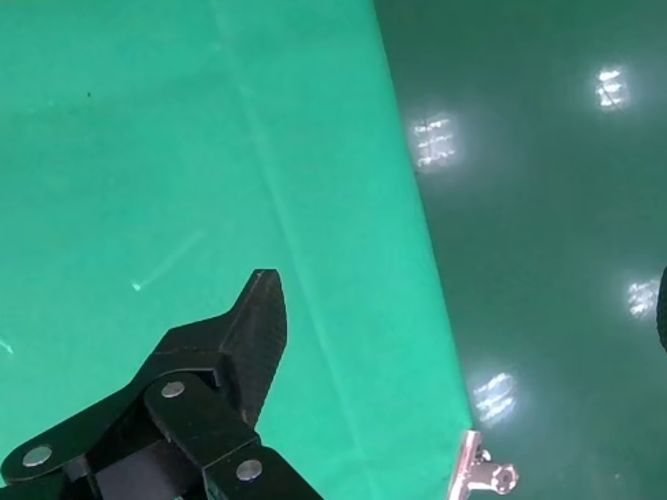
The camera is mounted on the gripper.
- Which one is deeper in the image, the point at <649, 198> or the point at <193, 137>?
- Probably the point at <649, 198>.
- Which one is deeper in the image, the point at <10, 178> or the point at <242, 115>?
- Probably the point at <242, 115>.
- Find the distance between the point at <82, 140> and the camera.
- Looks like 32.6 centimeters.
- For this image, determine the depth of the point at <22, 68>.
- Maybe 31.2 centimeters.
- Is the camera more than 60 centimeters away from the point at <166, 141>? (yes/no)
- no
